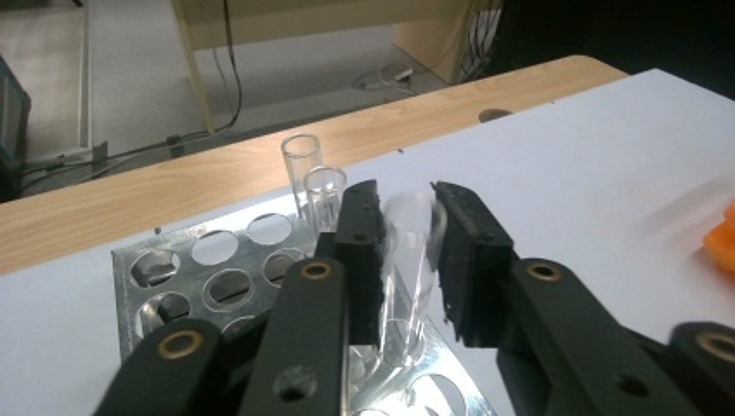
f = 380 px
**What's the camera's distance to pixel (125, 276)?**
approximately 0.15 metres

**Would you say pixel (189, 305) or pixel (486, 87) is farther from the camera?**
pixel (486, 87)

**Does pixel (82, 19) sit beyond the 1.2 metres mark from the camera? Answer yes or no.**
yes

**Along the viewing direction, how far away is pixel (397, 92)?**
approximately 1.80 metres

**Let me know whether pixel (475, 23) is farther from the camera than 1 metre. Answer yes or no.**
yes

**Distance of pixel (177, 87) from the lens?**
approximately 1.78 metres

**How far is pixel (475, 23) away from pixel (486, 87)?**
approximately 1.42 metres

